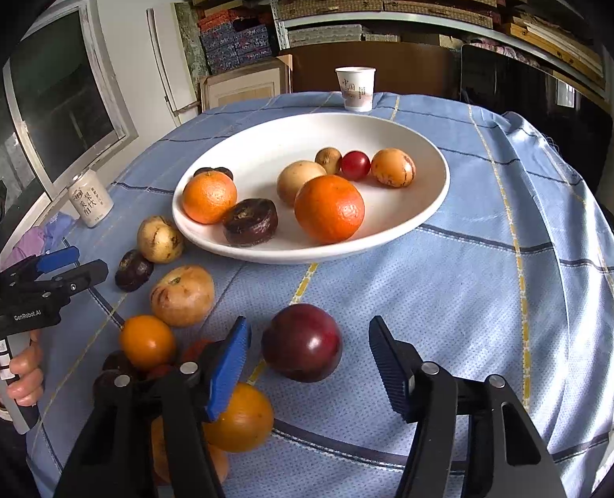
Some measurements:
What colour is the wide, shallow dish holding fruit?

The dish is white.

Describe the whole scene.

A table covered with a blue cloth holds a wide white dish of mixed round produce, with more pieces scattered in front of it. A dark red round fruit sits between two black gripper jaws in the foreground. A patterned cup stands behind the dish, and a hand holds a black device at the left edge.

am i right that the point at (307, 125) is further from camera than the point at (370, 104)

no

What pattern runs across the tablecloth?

Dark and yellow stripes

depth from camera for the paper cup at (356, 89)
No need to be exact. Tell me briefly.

About 0.36 meters.

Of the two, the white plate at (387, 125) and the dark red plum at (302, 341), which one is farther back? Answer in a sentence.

The farther one is the white plate.

